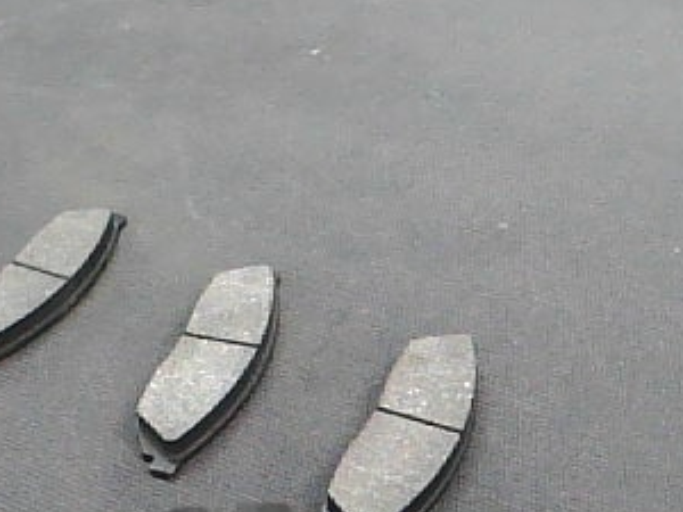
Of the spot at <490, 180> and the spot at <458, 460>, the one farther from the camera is the spot at <490, 180>.
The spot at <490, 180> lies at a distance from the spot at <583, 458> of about 169 mm.
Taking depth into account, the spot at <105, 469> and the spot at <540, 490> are 156 mm apart.
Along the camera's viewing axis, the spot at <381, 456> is 394 mm out.
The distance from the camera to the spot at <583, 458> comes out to 410 mm.
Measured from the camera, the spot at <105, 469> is 409 mm away.
